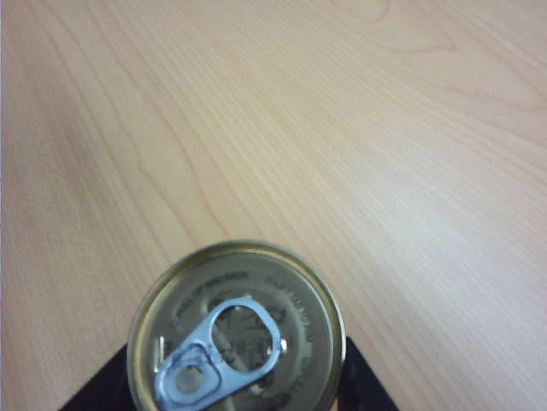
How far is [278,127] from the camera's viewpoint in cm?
23.6

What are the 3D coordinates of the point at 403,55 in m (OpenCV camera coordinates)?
(0.084, -0.100, 0.263)

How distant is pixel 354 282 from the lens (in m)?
0.182

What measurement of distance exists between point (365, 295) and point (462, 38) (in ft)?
0.650

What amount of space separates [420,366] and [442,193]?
89mm

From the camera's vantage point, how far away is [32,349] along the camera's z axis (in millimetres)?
175

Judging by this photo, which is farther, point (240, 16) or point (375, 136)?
point (240, 16)

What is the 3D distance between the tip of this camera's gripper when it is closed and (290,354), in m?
0.012

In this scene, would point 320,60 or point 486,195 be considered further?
point 320,60

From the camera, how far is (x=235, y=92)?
25.5cm

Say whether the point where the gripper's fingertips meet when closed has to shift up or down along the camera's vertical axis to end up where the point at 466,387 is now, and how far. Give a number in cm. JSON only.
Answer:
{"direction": "down", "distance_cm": 3.6}

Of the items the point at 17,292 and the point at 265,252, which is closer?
the point at 265,252

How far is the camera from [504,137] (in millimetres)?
220

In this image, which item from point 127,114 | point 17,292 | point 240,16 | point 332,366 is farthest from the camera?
point 240,16

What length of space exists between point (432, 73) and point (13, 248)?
0.265 m

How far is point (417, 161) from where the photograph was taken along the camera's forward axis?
0.216m

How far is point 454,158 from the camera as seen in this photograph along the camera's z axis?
21.5 cm

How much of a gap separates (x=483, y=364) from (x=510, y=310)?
0.028m

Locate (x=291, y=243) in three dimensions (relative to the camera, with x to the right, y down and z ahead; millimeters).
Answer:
(6, 20, 194)

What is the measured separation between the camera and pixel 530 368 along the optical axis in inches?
6.21

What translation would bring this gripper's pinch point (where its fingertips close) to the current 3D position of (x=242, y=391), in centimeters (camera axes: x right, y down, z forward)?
(0.0, 0.7, -0.5)

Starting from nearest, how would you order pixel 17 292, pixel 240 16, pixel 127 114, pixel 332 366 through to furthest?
pixel 332 366, pixel 17 292, pixel 127 114, pixel 240 16

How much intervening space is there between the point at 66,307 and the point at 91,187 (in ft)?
0.226

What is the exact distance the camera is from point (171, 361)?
94 millimetres

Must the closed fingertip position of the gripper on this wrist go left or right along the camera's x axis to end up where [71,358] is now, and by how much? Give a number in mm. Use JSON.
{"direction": "left", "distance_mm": 82}

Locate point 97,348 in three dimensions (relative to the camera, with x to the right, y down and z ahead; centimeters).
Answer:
(-8.0, 6.4, 17.4)

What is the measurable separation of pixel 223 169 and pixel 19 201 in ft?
0.380
